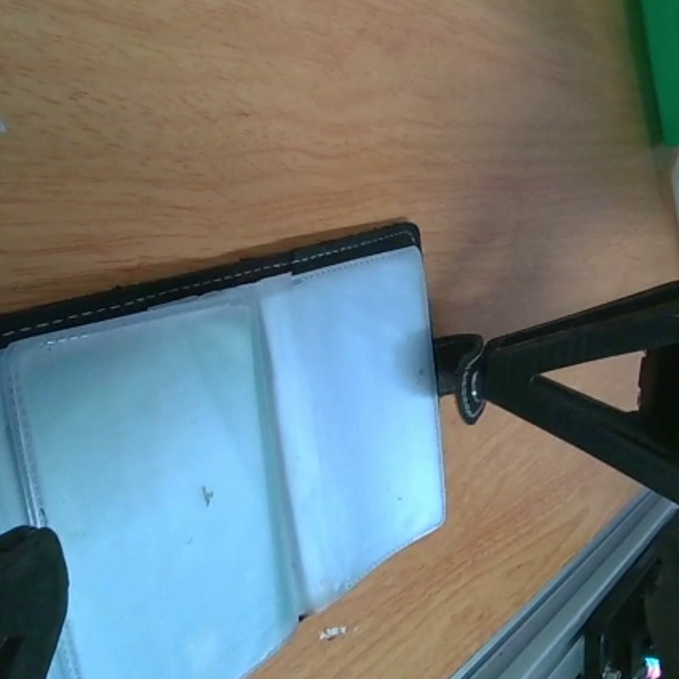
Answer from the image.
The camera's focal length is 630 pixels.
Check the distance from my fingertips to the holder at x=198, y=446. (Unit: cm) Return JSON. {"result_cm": 5.4}
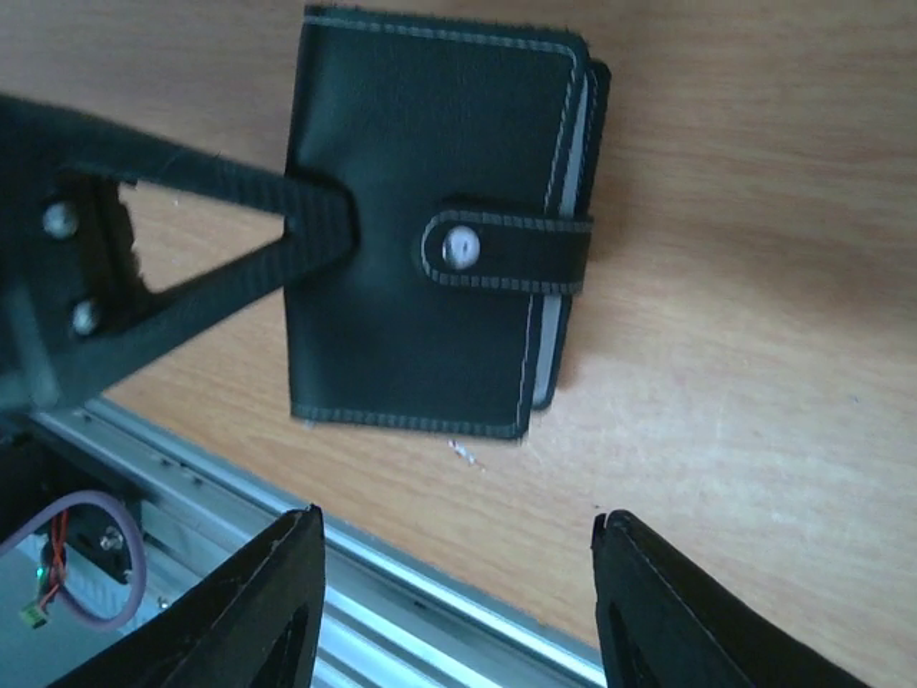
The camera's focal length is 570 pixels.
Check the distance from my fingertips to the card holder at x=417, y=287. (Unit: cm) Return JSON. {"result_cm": 6.7}
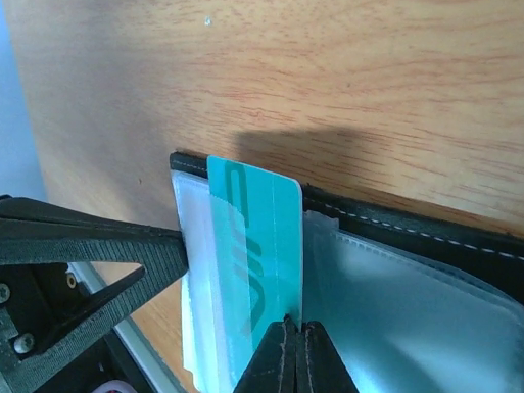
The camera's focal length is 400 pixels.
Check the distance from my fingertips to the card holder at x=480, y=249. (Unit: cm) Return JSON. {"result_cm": 4.8}
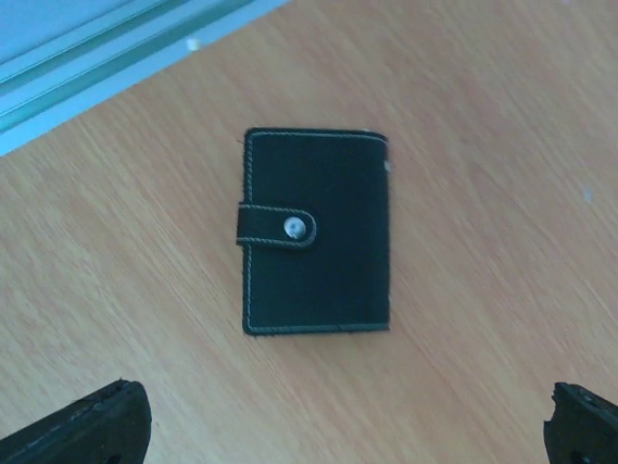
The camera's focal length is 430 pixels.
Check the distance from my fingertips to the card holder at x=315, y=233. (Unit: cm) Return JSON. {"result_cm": 13.2}
